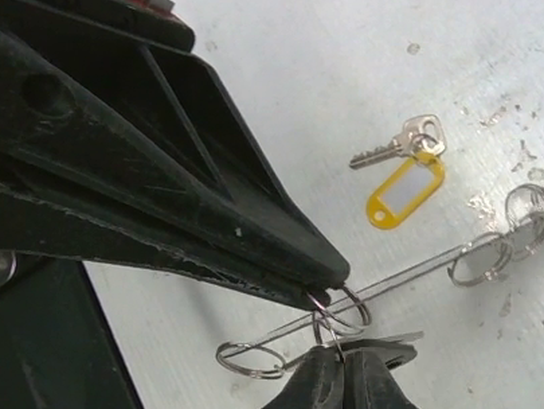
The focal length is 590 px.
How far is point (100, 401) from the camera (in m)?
0.351
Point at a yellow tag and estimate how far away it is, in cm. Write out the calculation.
Position in the image: (415, 179)
Endpoints: (372, 223), (436, 158)
Apparent span = sqrt((436 - 372)**2 + (223 - 158)**2) = 91 px
True span ~ 4.9 cm
Distance from the camera = focal length * true span / apparent span = 590 * 4.9 / 91 = 31.8 cm
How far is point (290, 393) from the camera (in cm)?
10.8
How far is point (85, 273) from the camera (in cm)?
36.5
